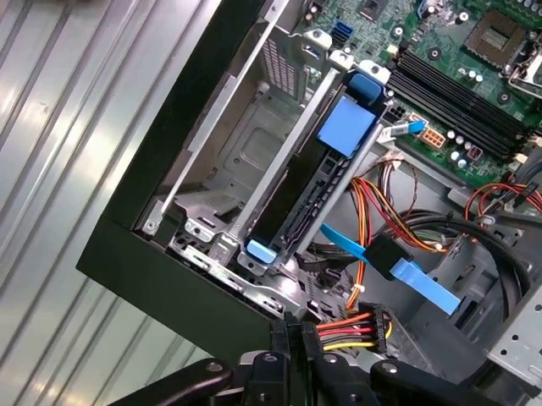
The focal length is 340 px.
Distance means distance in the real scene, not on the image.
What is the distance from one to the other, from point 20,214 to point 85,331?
0.488ft

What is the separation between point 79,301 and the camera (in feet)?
1.217

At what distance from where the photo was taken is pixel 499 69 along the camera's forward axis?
0.989 ft

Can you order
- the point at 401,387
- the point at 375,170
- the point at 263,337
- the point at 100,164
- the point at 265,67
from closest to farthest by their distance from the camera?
the point at 401,387 → the point at 263,337 → the point at 265,67 → the point at 375,170 → the point at 100,164

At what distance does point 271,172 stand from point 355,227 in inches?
6.93

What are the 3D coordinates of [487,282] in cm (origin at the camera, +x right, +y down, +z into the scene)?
(21.3, 7.4, 32.6)

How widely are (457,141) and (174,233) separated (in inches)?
10.27

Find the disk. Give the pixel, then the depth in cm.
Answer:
(326, 181), 18.7 cm

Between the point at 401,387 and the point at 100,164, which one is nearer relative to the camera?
the point at 401,387

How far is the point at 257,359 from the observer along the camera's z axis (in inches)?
4.24

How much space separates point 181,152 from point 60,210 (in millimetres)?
264

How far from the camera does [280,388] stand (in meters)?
0.087

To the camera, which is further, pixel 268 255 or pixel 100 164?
pixel 100 164

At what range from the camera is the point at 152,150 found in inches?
6.75

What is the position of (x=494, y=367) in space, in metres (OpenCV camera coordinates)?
(0.132, 0.095, 0.196)

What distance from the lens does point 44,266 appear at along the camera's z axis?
0.369 metres

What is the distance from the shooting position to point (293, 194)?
189mm

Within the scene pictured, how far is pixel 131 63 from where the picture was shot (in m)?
0.342
